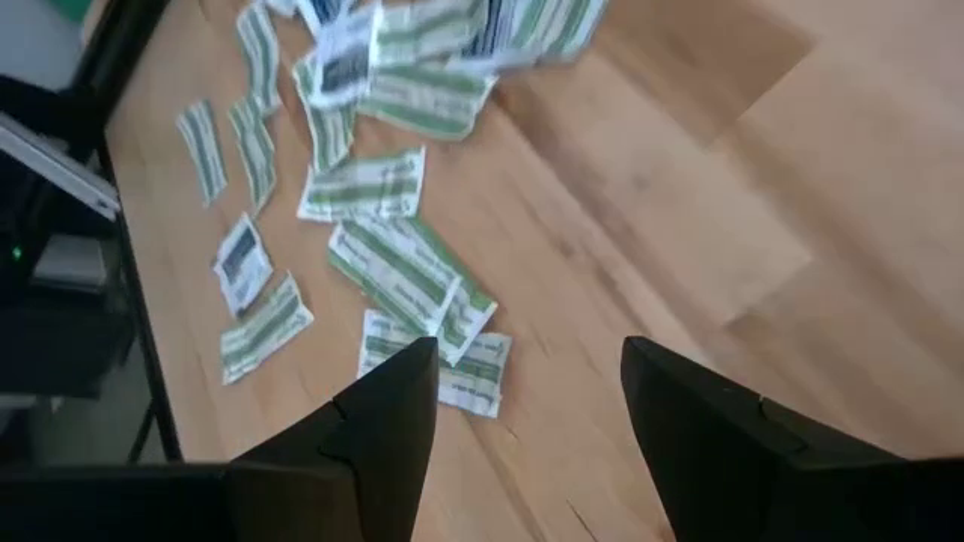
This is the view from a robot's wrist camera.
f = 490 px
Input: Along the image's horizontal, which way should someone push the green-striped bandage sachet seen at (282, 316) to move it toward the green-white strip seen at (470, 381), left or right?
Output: right
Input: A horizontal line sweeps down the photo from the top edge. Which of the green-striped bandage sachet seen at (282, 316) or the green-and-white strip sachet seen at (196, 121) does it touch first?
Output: the green-and-white strip sachet
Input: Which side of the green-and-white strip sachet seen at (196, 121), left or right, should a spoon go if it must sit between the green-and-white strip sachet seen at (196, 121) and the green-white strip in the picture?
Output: right
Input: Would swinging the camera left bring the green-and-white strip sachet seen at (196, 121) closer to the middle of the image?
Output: yes
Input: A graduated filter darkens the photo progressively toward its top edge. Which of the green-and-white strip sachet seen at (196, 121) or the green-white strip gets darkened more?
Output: the green-and-white strip sachet
